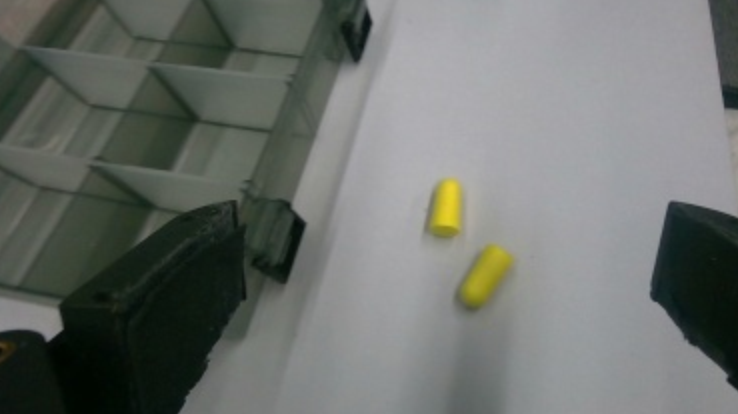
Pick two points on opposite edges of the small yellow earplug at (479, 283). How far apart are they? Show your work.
Real size ~ 2.6 cm
Endpoints: (465, 305), (503, 248)
Size in pixels = sqrt((503 - 465)**2 + (305 - 248)**2) = 69 px
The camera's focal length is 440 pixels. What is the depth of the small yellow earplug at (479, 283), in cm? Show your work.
Depth = focal length * real size / size in pixels = 440 * 2.6 / 69 = 16.6 cm
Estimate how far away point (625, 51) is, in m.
0.225
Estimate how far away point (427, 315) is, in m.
0.173
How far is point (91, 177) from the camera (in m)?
0.161
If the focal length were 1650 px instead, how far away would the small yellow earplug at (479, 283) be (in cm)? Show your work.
Depth = focal length * real size / size in pixels = 1650 * 2.6 / 69 = 62.2 cm
